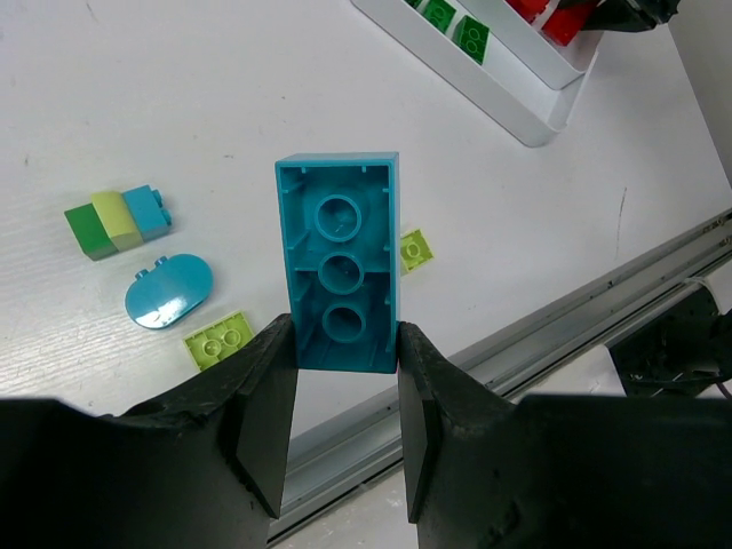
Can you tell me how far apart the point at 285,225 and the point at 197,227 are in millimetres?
261

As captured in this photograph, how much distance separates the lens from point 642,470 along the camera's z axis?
0.101 feet

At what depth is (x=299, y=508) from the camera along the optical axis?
36.5cm

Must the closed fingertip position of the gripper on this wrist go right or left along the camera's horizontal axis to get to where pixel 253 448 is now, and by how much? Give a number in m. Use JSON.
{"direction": "left", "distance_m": 0.017}

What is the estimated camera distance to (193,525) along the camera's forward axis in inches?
2.64

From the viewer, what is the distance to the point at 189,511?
0.064m

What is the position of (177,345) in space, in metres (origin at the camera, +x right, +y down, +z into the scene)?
(-0.144, 0.052, 0.342)

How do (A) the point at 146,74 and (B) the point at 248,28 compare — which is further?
(B) the point at 248,28

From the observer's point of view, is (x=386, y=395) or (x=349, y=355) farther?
(x=386, y=395)

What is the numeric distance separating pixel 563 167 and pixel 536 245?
0.353 feet

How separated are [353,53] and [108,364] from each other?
1.152ft

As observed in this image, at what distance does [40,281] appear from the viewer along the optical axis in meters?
0.314

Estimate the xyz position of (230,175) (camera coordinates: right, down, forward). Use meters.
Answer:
(-0.114, -0.086, 0.375)

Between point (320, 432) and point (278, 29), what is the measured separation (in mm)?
363

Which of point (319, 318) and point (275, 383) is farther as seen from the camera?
point (319, 318)

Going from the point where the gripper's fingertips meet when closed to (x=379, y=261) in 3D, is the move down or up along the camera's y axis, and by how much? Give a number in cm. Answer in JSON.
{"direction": "up", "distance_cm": 2.2}

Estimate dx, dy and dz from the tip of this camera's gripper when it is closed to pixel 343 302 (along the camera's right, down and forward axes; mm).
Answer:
(-1, -10, -15)

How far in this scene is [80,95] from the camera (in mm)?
340

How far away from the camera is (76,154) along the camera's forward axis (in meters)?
0.334

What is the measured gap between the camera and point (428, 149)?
0.454 meters

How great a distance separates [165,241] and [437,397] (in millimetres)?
320

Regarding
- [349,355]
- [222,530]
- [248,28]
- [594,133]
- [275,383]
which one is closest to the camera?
[222,530]

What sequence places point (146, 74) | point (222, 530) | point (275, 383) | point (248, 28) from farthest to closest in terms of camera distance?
point (248, 28)
point (146, 74)
point (275, 383)
point (222, 530)

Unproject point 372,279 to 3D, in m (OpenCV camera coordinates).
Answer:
(0.002, 0.000, 0.135)

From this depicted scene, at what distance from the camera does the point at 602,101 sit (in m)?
0.564

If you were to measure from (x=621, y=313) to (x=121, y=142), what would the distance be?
56.1cm

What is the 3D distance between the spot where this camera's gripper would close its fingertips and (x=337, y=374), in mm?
248
